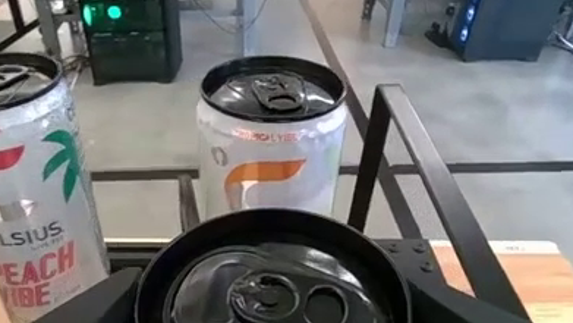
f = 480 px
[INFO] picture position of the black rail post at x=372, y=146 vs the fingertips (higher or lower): higher
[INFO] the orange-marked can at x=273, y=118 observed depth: 15.9 cm
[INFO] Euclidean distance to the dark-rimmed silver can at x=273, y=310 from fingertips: 1.8 cm
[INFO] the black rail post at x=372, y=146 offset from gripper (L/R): 6.4 cm to the right
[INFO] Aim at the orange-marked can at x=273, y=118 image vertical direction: up
